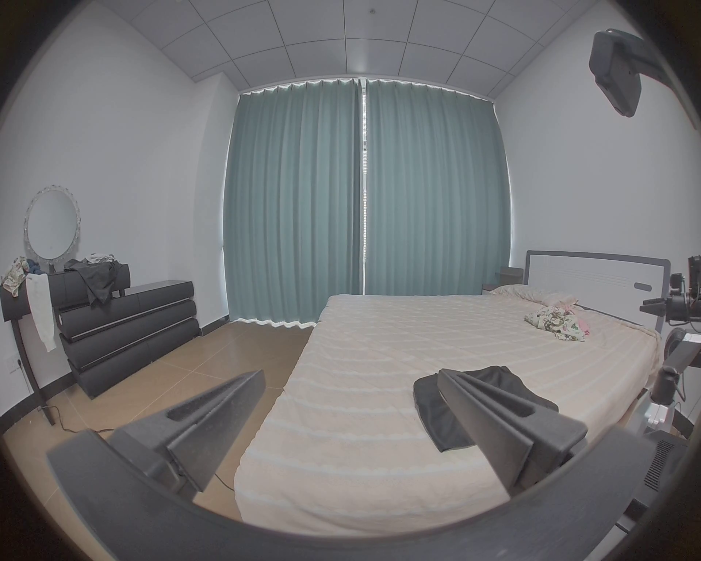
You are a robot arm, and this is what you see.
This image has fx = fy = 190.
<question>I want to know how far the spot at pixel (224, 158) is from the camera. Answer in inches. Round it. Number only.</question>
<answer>66</answer>
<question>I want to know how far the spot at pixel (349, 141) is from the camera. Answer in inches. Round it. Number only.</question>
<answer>68</answer>
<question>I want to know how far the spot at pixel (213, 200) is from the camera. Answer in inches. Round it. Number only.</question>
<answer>65</answer>
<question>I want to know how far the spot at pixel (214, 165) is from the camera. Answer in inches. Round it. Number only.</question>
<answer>61</answer>
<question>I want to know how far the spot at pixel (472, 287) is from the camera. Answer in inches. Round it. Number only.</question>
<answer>77</answer>
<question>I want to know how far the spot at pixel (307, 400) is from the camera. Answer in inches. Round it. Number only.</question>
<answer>16</answer>
